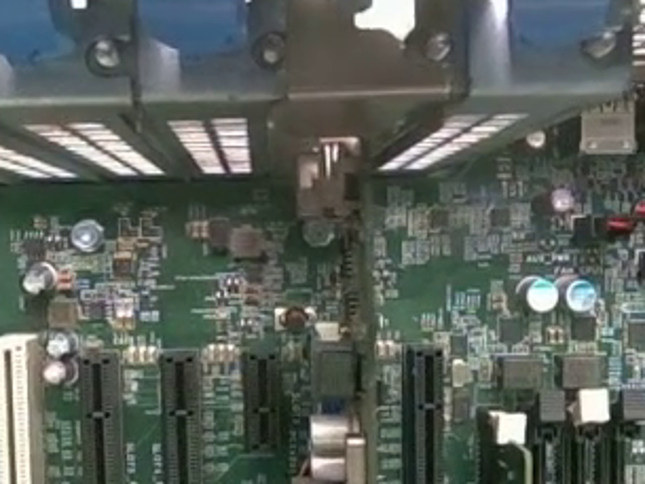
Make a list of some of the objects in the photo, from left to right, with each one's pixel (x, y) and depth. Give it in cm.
- black PCIe slot: [261, 373]; 20.9 cm
- blue capacitor: [578, 294]; 20.9 cm

